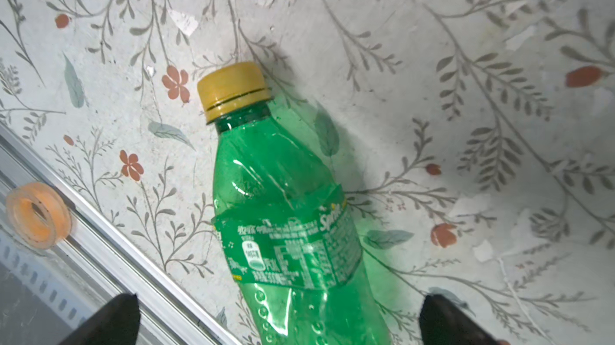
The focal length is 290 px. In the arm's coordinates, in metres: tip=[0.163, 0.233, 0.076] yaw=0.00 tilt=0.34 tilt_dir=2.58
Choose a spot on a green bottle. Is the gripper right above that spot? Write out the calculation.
Green bottle: pixel (294, 240)
Spot straight below the gripper: (294, 262)
Offset right in the picture ≈ 0.000 m
Offset up in the picture ≈ 0.009 m
Picture right, in the arm's axes = (cos(yaw), sin(yaw)) = (cos(0.00), sin(0.00)) = (1.000, 0.000)
Picture up, in the arm's axes = (-sin(yaw), cos(yaw)) = (0.000, 1.000)
Move = offset right × picture right + offset up × picture up = 0.000 × (1.000, 0.000) + 0.009 × (0.000, 1.000) = (0.000, 0.009) m
New position = tip + move = (0.163, 0.233) + (0.000, 0.009) = (0.163, 0.242) m
Length of the move = √(0.000² + 0.009²) = 0.009 m
Lined up (within 0.02 m)? 0.009 < 0.02, so yes
